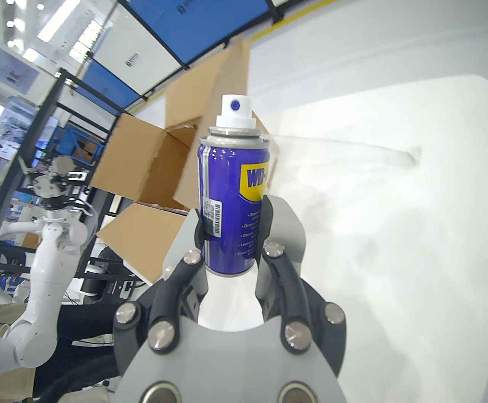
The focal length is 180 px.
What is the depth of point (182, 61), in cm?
268.2
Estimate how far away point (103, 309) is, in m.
0.87
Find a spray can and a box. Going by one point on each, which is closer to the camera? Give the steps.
Spray can: pixel (233, 154), depth: about 9.3 cm
Box: pixel (148, 164), depth: about 51.7 cm
Depths: 9.3 < 51.7
Closer to the camera: spray can
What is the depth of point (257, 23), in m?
2.02
